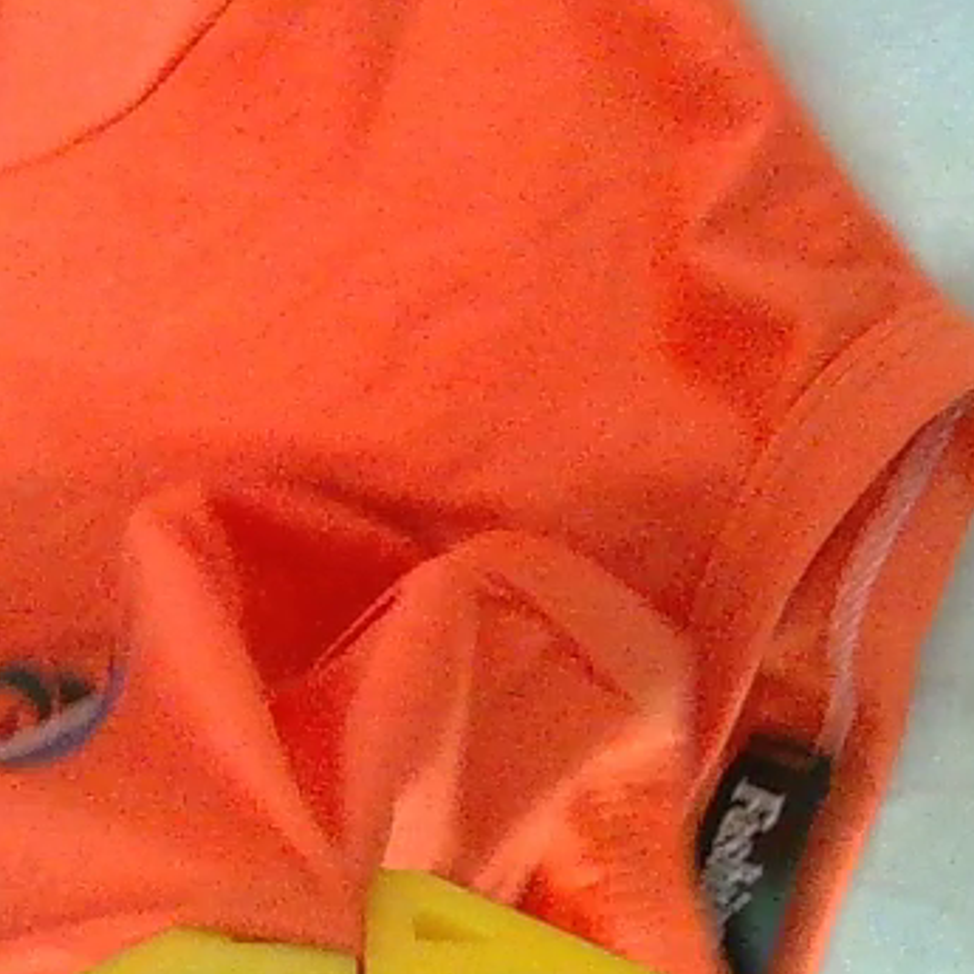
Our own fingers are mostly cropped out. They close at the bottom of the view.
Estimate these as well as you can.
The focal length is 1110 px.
<question>tcp to the neck label along the approach axis, how far</question>
<answer>It's 2.2 inches.</answer>
<question>lateral offset of the neck label from the gripper fingers?</question>
<answer>Something like 2.3 inches to the right.</answer>
